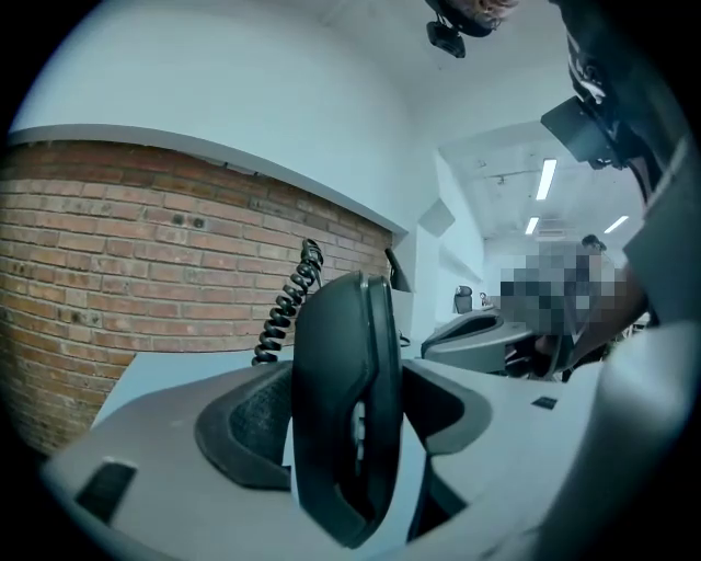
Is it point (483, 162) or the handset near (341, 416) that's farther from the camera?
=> point (483, 162)
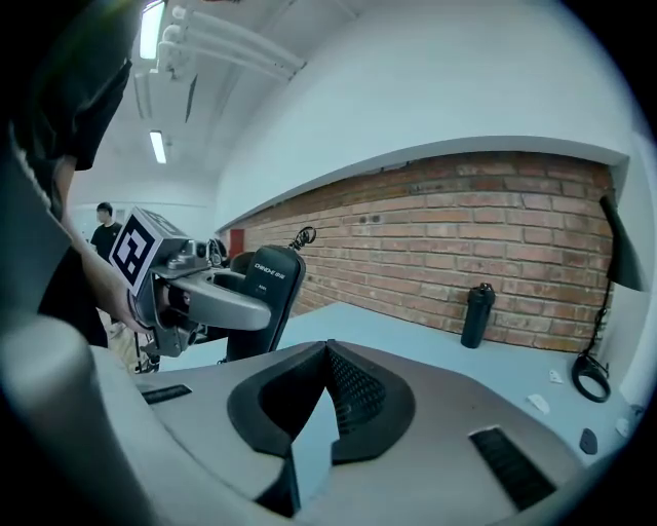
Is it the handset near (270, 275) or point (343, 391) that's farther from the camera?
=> the handset near (270, 275)
